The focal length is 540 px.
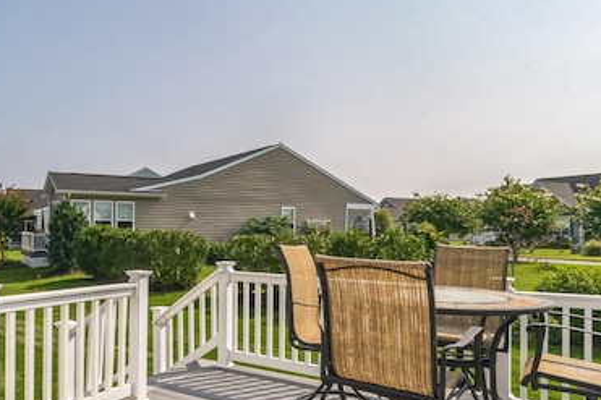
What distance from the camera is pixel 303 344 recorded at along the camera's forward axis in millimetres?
3335

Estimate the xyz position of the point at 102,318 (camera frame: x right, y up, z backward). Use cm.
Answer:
(-152, -91, -394)

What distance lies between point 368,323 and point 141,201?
17.0 metres

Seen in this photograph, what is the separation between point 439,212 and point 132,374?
23832mm

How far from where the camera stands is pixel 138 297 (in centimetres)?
382

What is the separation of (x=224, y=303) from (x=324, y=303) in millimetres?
2751

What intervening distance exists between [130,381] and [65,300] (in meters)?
1.04

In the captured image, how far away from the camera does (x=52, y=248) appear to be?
15367 millimetres

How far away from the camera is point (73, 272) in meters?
15.3

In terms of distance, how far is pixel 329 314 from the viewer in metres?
2.41

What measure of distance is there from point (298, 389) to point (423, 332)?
2591 millimetres

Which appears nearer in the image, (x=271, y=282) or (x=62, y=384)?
(x=62, y=384)

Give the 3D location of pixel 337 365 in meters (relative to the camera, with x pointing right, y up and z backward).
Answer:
(0.16, -0.75, -2.41)

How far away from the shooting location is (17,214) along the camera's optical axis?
17578mm

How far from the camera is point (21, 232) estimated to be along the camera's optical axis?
2005 centimetres

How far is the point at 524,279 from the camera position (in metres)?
15.3

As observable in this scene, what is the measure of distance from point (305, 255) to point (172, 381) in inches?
73.9

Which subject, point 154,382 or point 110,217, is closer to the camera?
point 154,382

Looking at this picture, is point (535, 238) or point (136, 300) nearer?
point (136, 300)

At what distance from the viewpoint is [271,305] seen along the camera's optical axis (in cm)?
481

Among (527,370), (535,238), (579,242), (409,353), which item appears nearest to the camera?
(409,353)

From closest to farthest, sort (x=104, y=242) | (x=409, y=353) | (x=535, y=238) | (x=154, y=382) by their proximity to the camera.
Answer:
(x=409, y=353), (x=154, y=382), (x=104, y=242), (x=535, y=238)

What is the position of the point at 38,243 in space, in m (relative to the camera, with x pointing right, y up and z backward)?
(-9.18, -1.54, -17.84)
